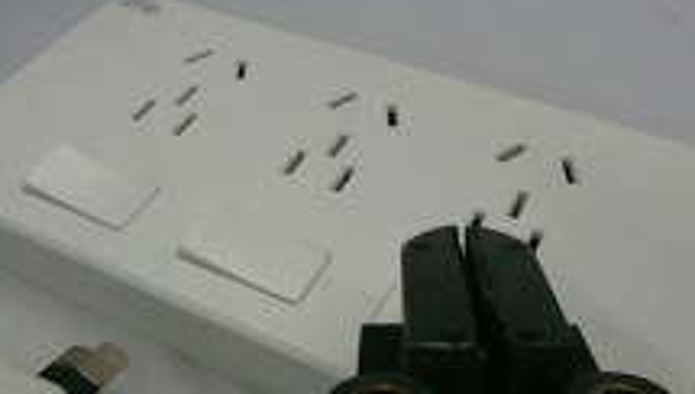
[INFO] distance camera to the spot at (373, 111): 171 mm.
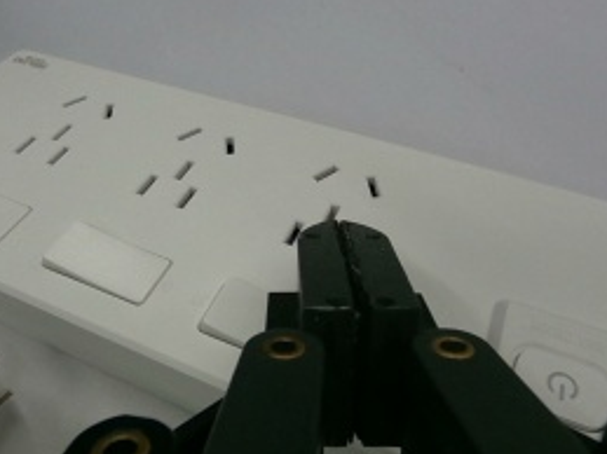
[INFO] distance camera to the spot at (512, 186): 137 mm.
